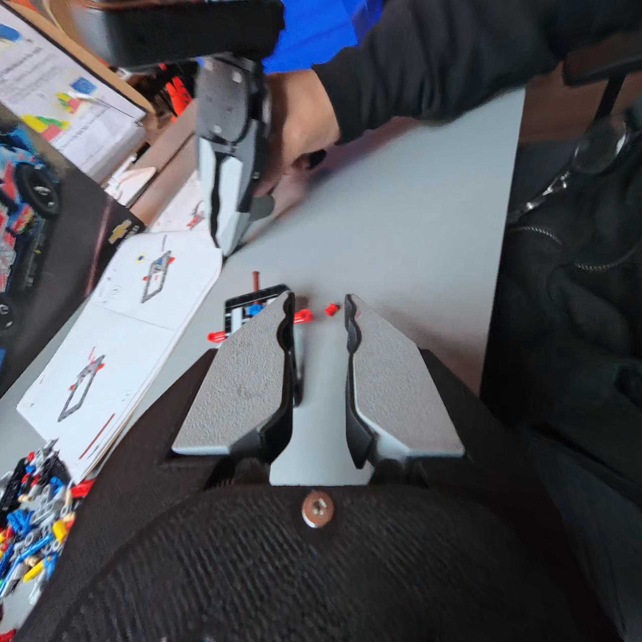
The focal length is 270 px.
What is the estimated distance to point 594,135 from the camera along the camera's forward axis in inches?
6.58

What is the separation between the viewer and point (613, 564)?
0.549 feet

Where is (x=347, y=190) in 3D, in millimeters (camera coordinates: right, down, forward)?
(26, -131, 270)

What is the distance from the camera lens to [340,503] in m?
0.051

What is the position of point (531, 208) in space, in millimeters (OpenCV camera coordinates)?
(146, -78, 187)

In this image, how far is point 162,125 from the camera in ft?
10.192

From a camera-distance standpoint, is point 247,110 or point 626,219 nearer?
point 626,219

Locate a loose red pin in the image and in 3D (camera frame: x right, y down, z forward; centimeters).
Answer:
(331,309), at (0.8, -0.8, 19.8)

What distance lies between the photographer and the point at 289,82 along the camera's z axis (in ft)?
0.721

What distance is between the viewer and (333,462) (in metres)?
0.153

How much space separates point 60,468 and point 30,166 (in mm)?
335

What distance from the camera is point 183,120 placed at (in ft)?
2.183

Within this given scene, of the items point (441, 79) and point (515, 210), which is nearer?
point (515, 210)

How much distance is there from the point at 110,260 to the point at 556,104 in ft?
5.601

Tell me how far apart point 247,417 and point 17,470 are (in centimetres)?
32.5

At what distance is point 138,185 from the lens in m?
0.533

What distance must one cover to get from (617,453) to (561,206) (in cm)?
14.7

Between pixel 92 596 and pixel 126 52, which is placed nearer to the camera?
pixel 92 596
